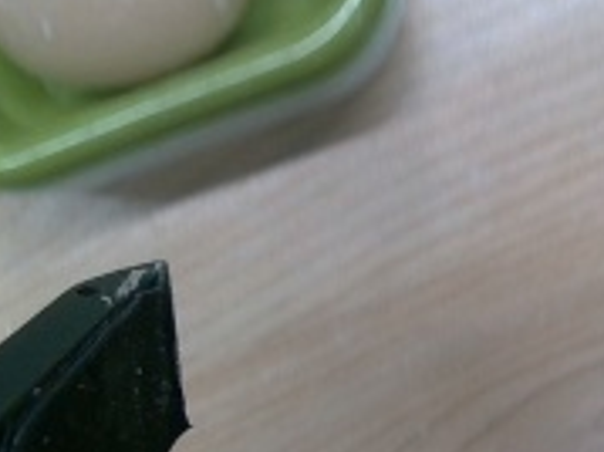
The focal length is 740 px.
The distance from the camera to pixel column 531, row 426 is 15.5 centimetres.
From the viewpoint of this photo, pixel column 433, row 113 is 15.7 centimetres away.
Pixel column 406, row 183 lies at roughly 15.8 centimetres from the camera.
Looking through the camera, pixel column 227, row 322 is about 16.8 centimetres away.
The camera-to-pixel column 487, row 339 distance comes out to 15.6 centimetres.
